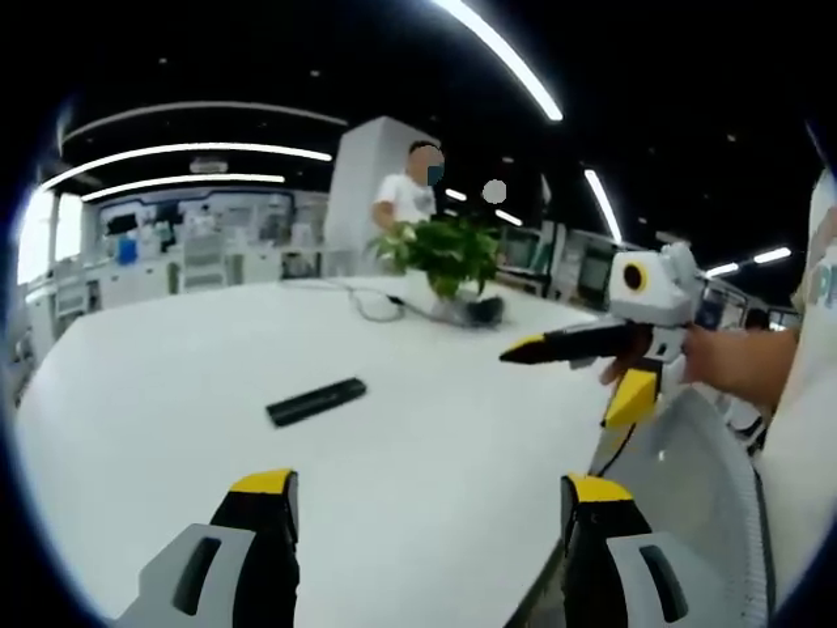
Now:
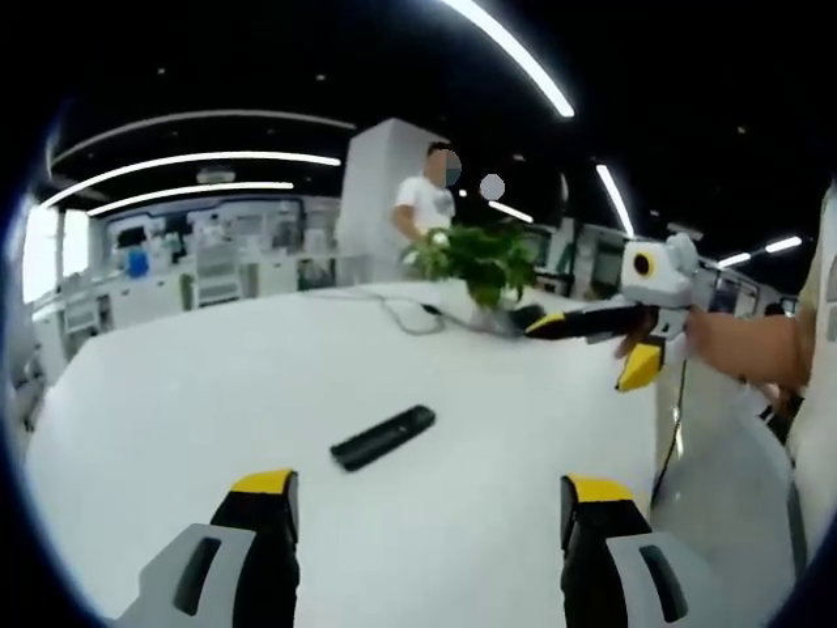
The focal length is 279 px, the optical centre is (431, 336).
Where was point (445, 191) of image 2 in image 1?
[426, 189]
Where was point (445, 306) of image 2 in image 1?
[410, 298]
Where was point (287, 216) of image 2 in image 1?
[276, 209]
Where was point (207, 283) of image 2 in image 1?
[193, 272]
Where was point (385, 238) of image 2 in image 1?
[368, 235]
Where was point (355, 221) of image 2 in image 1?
[342, 217]
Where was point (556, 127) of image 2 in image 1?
[547, 130]
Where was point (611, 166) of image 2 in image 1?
[600, 172]
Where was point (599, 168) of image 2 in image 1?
[587, 172]
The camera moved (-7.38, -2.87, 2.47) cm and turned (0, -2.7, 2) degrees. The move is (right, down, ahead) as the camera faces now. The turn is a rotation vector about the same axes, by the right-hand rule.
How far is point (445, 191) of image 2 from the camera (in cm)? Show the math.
In image 1: (426, 189)
Lens distortion: too large to triangulate
Estimated depth ≈ 154.8 cm
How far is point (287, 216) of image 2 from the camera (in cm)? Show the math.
In image 1: (276, 209)
Lens distortion: too large to triangulate
Estimated depth ≈ 349.4 cm
